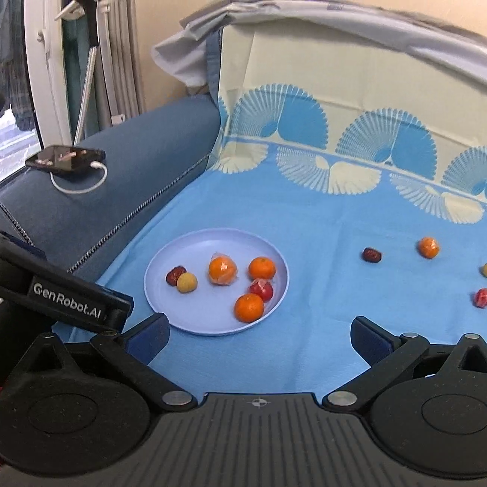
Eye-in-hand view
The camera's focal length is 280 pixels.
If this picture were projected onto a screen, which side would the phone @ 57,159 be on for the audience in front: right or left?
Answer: left
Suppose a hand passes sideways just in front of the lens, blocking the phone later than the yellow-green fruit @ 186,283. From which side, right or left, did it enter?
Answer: right
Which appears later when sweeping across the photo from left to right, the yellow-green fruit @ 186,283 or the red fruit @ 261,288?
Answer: the red fruit
